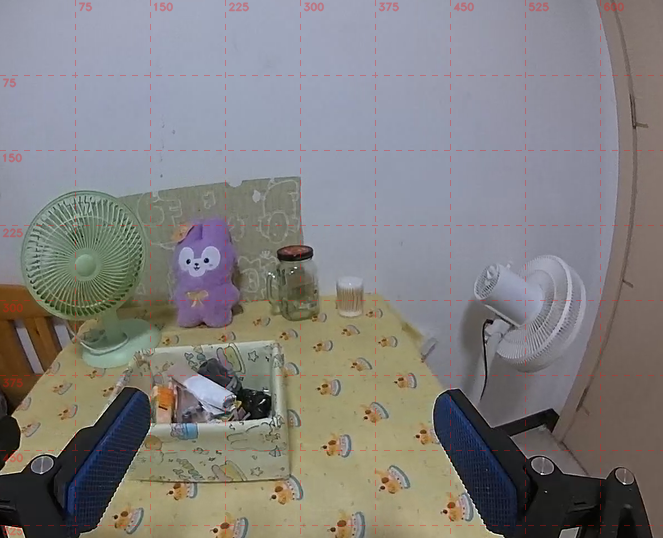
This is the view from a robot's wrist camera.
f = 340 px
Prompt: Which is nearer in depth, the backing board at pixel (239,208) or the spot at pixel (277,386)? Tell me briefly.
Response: The spot at pixel (277,386) is closer to the camera.

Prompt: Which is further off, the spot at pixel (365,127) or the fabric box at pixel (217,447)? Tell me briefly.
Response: I'd go with the spot at pixel (365,127).

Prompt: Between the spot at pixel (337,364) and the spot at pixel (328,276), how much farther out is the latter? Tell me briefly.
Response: Around 25.9 centimetres, I think.

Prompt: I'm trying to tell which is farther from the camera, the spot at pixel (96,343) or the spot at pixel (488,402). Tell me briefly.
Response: The spot at pixel (488,402) is deeper.

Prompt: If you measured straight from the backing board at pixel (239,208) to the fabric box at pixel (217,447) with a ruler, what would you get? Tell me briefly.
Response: Approximately 53.3 centimetres.

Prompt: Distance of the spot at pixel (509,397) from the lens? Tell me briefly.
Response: The spot at pixel (509,397) sits about 108.8 centimetres away.

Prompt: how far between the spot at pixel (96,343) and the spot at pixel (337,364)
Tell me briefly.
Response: approx 46.0 centimetres

